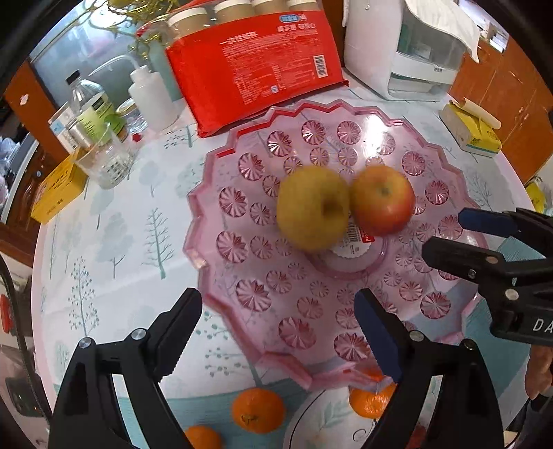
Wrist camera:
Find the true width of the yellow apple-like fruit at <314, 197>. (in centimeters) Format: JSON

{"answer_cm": 6.2}

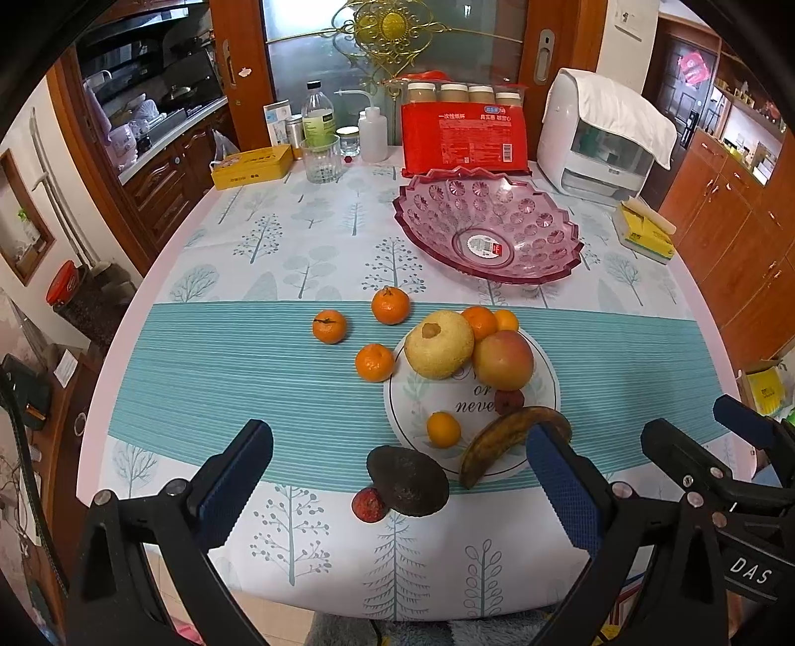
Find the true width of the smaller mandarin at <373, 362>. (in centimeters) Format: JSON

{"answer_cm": 4.1}

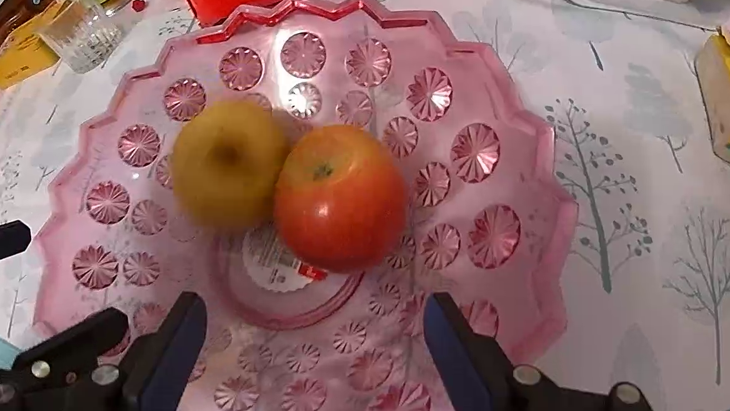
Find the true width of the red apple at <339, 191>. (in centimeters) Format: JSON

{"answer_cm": 6.2}

